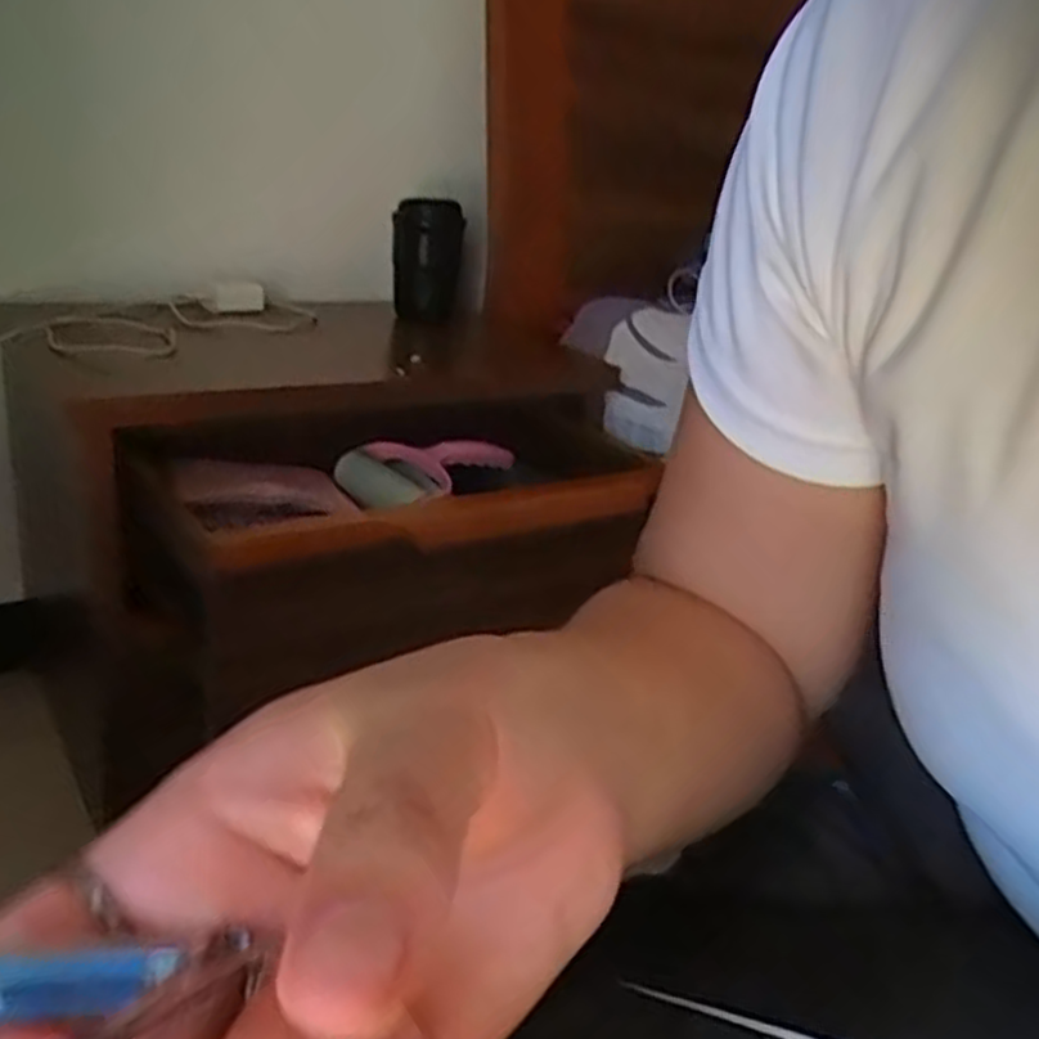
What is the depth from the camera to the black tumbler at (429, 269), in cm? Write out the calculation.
Edge pixels: (428, 198), (428, 324)
Real size across the line of sight ≈ 15.1 cm
Size in the image = 324 - 198 = 126 px
Focal length ≈ 950 px
Depth = focal length · real size / size in the image = 950 · 15.1 / 126 = 113.8 cm
